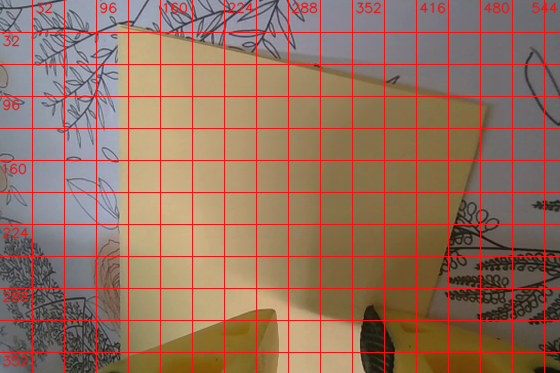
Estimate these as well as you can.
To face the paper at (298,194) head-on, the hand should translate 0.6 cm left and 2.8 cm up.
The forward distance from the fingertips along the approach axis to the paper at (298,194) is 1.3 cm.
